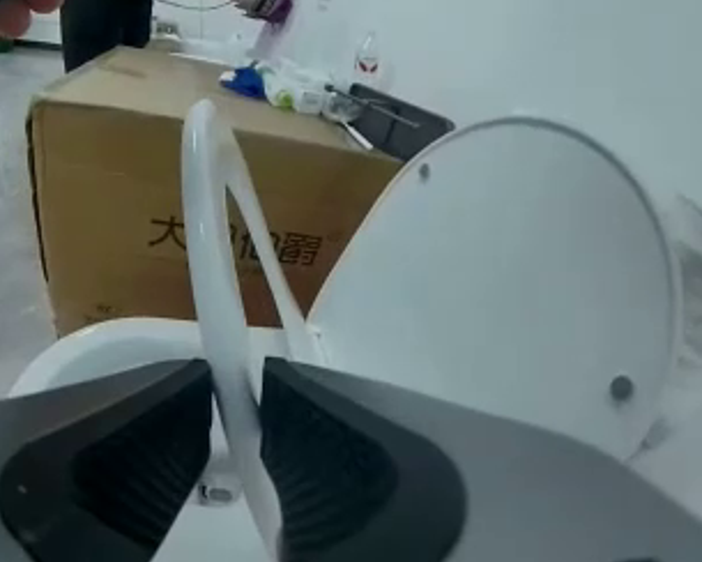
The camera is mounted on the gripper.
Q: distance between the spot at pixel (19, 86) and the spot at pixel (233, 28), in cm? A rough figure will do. 219 centimeters
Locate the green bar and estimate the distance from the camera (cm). can't see any green bar
